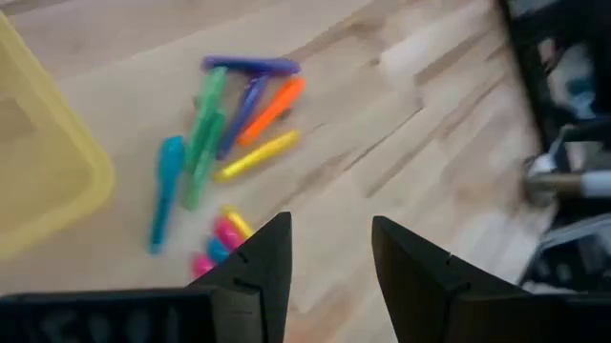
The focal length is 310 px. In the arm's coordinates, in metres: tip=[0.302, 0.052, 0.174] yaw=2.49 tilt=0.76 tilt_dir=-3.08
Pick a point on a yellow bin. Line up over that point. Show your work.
Yellow bin: at (55, 170)
Spot straight below the gripper: (198, 218)
Gap right in the image ≈ -0.091 m
Gap up in the image ≈ 0.032 m
Image right, in the arm's axes = (cos(yaw), sin(yaw)) = (cos(2.49), sin(2.49)) = (-0.795, 0.606)
Image up, in the arm's axes = (-sin(yaw), cos(yaw)) = (-0.606, -0.795)
Move = gap right × image right + gap up × image up = -0.091 × (-0.795, 0.606) + 0.032 × (-0.606, -0.795) = (0.053, -0.081) m
Target = tip + move = (0.302, 0.052) + (0.053, -0.081) = (0.355, -0.029) m
Distance to move = √(0.053² + (-0.081)²) = 0.097 m
Lined up to begin with (within 0.02 m)? 0.097 ≥ 0.02, so no
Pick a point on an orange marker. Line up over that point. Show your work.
Orange marker: at (291, 89)
Spot straight below the gripper: (198, 218)
Gap right in the image ≈ 0.075 m
Gap up in the image ≈ 0.119 m
Image right, in the arm's axes = (cos(yaw), sin(yaw)) = (cos(2.49), sin(2.49)) = (-0.795, 0.606)
Image up, in the arm's axes = (-sin(yaw), cos(yaw)) = (-0.606, -0.795)
Move = gap right × image right + gap up × image up = 0.075 × (-0.795, 0.606) + 0.119 × (-0.606, -0.795) = (-0.132, -0.049) m
Target = tip + move = (0.302, 0.052) + (-0.132, -0.049) = (0.170, 0.003) m
Distance to move = √((-0.132)² + (-0.049)²) = 0.141 m
Lined up to begin with (within 0.02 m)? 0.141 ≥ 0.02, so no
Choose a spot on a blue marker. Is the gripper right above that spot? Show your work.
Blue marker: at (173, 147)
Spot straight below the gripper: (198, 218)
Gap right in the image ≈ -0.022 m
Gap up in the image ≈ 0.054 m
Image right, in the arm's axes = (cos(yaw), sin(yaw)) = (cos(2.49), sin(2.49)) = (-0.795, 0.606)
Image up, in the arm's axes = (-sin(yaw), cos(yaw)) = (-0.606, -0.795)
Move = gap right × image right + gap up × image up = -0.022 × (-0.795, 0.606) + 0.054 × (-0.606, -0.795) = (-0.015, -0.056) m
Target = tip + move = (0.302, 0.052) + (-0.015, -0.056) = (0.287, -0.004) m
Distance to move = √((-0.015)² + (-0.056)²) = 0.058 m
Lined up (within 0.02 m)? 0.058 ≥ 0.02, so no
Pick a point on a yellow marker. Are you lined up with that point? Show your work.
Yellow marker: at (281, 143)
Spot straight below the gripper: (198, 218)
Gap right in the image ≈ 0.067 m
Gap up in the image ≈ 0.067 m
Image right, in the arm's axes = (cos(yaw), sin(yaw)) = (cos(2.49), sin(2.49)) = (-0.795, 0.606)
Image up, in the arm's axes = (-sin(yaw), cos(yaw)) = (-0.606, -0.795)
Move = gap right × image right + gap up × image up = 0.067 × (-0.795, 0.606) + 0.067 × (-0.606, -0.795) = (-0.094, -0.013) m
Target = tip + move = (0.302, 0.052) + (-0.094, -0.013) = (0.208, 0.039) m
Distance to move = √((-0.094)² + (-0.013)²) = 0.095 m
Lined up (within 0.02 m)? 0.095 ≥ 0.02, so no
